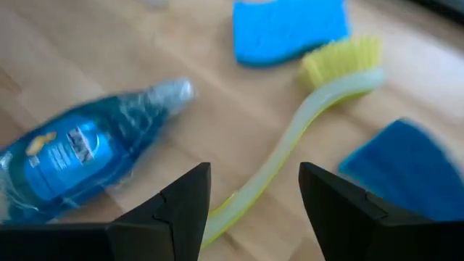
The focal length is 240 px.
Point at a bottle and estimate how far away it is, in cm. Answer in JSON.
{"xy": [73, 156], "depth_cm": 17.2}
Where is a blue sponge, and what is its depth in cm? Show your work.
Pixel: (283, 27)
Edge pixels: (234, 35), (347, 29)
Apparent span = √((347 - 234)² + (35 - 29)²) = 113 px
True span ≈ 10.1 cm
Depth = focal length × true span / apparent span = 240 × 10.1 / 113 = 21.5 cm
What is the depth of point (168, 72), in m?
0.232
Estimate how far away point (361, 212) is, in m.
0.063
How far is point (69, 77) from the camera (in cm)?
23.9
